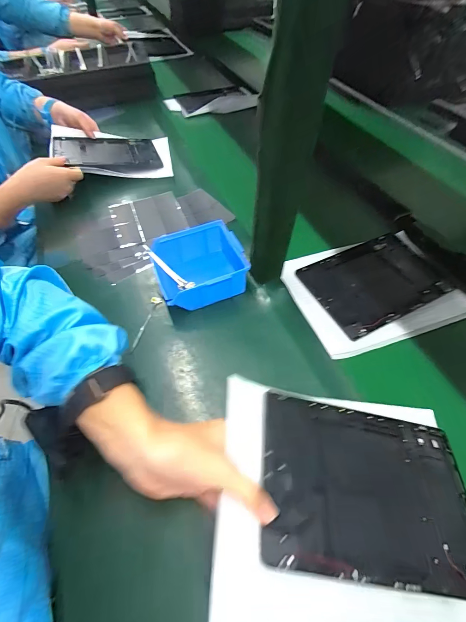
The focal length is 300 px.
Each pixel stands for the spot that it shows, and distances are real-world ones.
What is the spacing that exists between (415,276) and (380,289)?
77mm

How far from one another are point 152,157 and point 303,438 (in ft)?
2.284

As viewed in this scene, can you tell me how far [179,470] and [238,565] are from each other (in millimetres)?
94

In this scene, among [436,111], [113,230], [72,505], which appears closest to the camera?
[72,505]

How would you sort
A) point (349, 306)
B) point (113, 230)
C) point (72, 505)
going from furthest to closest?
point (113, 230), point (349, 306), point (72, 505)

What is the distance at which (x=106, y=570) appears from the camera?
348 mm

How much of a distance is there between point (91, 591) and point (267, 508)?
0.231m

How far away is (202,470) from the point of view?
0.855 ft

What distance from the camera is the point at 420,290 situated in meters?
0.519

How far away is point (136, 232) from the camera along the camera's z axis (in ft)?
1.858

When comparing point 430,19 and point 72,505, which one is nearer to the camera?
point 72,505

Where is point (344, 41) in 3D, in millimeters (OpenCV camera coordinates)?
(364, -879, 934)

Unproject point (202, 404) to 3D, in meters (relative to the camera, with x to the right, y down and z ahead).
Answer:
(-0.041, 0.122, 0.396)

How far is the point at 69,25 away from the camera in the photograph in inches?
42.99

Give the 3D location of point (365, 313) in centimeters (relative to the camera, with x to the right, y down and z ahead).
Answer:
(21.2, 0.3, 48.5)

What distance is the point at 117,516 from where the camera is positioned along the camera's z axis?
1.266 ft

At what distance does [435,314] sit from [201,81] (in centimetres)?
121.4

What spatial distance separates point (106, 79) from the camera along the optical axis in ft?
2.730

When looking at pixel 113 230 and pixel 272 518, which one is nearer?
pixel 272 518

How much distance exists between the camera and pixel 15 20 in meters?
1.071

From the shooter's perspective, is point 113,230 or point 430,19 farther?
point 430,19

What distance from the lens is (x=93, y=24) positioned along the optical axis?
107.7 cm

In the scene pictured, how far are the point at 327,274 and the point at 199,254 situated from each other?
0.231 meters
